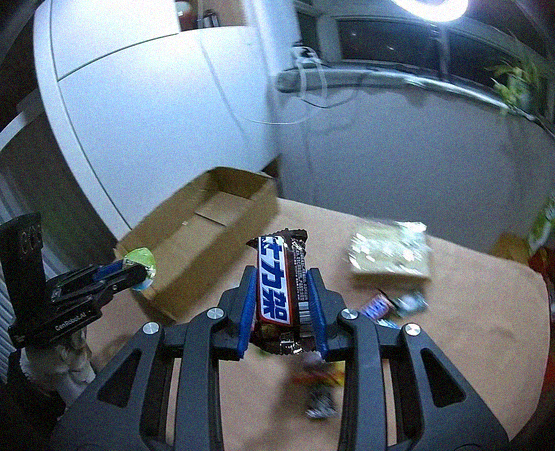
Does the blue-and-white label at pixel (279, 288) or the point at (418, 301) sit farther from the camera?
the point at (418, 301)

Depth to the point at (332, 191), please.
about 82.5cm

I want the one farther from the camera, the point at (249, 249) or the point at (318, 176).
the point at (318, 176)

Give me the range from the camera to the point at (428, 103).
about 42.1cm

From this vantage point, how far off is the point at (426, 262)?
about 21.1cm

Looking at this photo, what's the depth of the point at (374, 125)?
about 56.6cm

